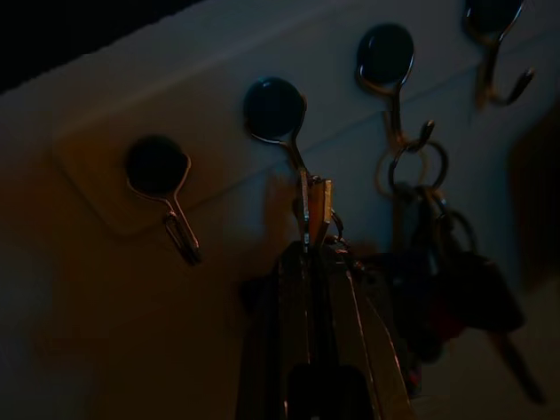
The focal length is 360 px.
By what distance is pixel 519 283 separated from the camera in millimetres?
171

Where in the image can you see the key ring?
(340, 225)

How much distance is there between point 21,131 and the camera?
10.4 cm

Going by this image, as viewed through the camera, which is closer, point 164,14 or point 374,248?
point 164,14

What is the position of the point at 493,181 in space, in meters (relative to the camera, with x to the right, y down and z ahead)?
(0.089, -0.012, 0.150)

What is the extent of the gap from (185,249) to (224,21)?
72mm

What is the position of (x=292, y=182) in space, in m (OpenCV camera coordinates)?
(0.005, -0.010, 0.128)

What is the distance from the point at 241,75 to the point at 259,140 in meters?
0.021

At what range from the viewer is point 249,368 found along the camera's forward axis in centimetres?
6.9

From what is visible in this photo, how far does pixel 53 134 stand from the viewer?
10.5 centimetres

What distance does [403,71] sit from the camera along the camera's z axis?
0.123m

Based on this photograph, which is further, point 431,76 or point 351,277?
point 431,76

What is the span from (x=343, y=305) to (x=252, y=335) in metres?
0.020

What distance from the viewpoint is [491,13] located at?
0.124 m

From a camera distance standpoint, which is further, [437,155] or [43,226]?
[437,155]

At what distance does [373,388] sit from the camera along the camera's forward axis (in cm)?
6.3

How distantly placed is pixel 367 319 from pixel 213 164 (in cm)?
6.9

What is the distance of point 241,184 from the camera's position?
4.81 inches
